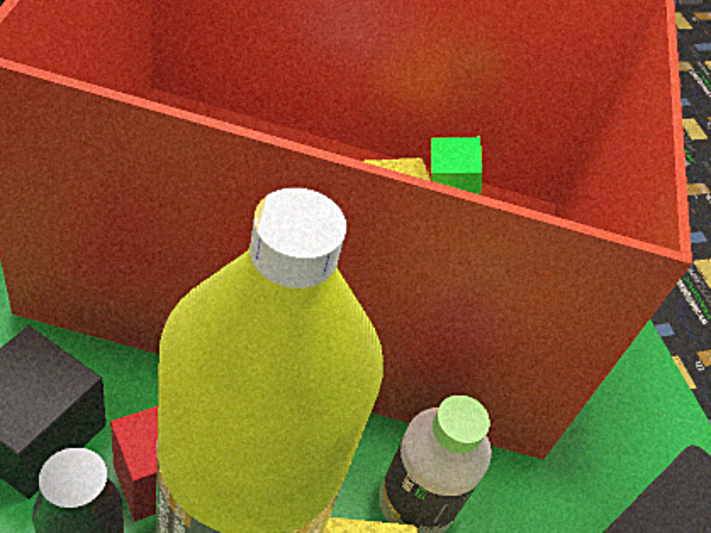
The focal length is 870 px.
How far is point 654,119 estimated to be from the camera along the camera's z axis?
550 mm

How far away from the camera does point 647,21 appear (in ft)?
2.038

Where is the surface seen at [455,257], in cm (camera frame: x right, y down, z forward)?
(5.4, -0.5, 47.1)

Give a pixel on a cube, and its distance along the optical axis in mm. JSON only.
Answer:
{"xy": [457, 163], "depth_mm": 662}

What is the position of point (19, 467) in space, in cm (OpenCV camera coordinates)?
(-18.8, 11.2, 49.5)

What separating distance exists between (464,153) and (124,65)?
0.269 metres

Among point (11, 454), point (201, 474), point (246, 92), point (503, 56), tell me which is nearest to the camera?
point (201, 474)

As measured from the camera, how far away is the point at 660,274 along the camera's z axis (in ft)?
1.473

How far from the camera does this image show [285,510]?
14.20 inches

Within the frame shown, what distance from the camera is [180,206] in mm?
486

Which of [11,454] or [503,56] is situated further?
[503,56]

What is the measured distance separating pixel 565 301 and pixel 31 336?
31.4 cm

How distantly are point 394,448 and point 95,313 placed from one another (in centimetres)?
21.9

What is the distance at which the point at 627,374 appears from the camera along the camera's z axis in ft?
2.190

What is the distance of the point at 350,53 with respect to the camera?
27.38 inches

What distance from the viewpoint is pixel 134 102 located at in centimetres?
43.8

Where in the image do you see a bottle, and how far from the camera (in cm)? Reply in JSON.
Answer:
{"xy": [258, 421], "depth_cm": 31.2}

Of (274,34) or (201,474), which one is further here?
(274,34)

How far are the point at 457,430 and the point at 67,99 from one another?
26.9cm
